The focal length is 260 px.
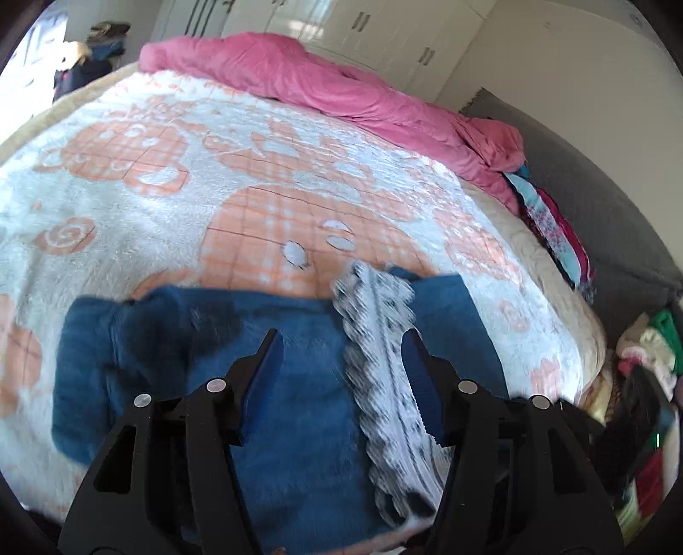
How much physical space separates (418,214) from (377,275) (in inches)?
9.99

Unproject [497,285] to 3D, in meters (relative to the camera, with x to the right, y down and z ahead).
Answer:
(0.271, 0.023, 0.399)

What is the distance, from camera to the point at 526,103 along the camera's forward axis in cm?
144.2

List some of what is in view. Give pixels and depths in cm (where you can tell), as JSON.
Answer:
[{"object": "blue fleece pants", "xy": [295, 384], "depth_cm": 15.1}, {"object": "grey headboard", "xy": [598, 205]}, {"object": "pink duvet", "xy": [333, 90], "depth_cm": 64.5}]

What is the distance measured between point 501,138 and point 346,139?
3.257ft

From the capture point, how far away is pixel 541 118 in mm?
1351

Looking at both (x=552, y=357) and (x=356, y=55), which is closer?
(x=552, y=357)

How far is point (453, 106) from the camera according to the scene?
222.1 cm

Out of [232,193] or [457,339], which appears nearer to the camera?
[457,339]

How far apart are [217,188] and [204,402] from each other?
25.4 centimetres

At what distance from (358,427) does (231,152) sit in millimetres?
357

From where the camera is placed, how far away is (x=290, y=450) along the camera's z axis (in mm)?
121

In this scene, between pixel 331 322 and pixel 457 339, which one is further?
pixel 457 339

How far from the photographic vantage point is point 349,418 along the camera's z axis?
15.4 centimetres

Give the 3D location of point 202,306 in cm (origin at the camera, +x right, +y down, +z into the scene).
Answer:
(-7.8, 2.0, 13.3)

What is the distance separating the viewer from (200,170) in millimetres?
262

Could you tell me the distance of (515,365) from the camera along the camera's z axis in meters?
0.27

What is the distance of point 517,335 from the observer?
32.0cm
